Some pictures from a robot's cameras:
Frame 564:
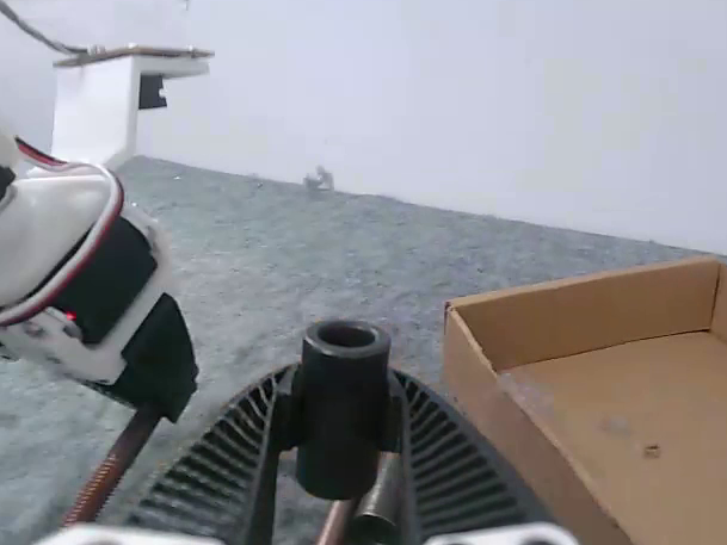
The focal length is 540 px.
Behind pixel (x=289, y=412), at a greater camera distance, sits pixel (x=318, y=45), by 41.0 centimeters.
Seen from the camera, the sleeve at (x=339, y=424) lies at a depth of 10.8 centimeters.
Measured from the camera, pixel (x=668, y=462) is 20.6 centimeters away.
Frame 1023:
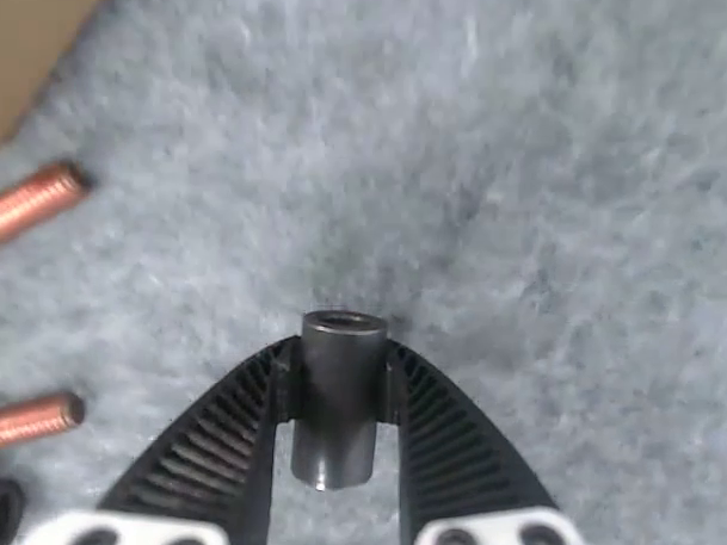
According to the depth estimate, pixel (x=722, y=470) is 14.6 centimeters from the camera.
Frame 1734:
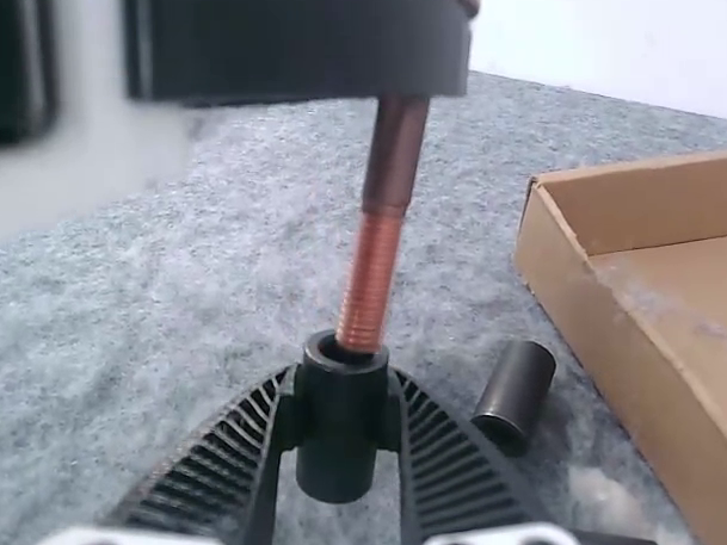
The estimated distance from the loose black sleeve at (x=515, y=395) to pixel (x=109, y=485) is 12.2 centimeters.
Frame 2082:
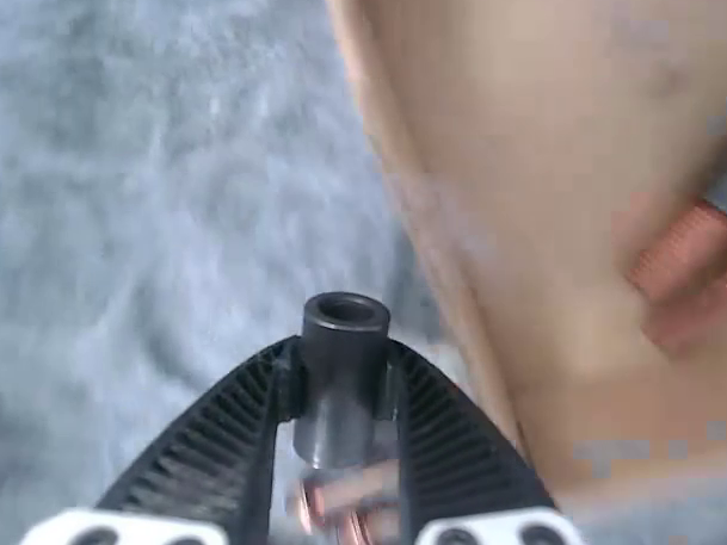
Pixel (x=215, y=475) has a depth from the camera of 8.2 centimeters.
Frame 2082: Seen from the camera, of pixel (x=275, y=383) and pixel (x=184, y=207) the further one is pixel (x=184, y=207).
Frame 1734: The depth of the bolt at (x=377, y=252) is 10.5 centimeters.
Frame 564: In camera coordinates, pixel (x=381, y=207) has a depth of 51.2 centimeters.
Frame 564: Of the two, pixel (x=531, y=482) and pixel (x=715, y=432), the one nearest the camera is pixel (x=531, y=482).
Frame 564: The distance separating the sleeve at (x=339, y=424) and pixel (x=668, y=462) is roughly 16.2 centimeters.
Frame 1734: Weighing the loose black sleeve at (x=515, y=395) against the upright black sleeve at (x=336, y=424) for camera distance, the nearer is the upright black sleeve.
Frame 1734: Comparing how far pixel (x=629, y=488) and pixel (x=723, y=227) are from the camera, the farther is pixel (x=723, y=227).
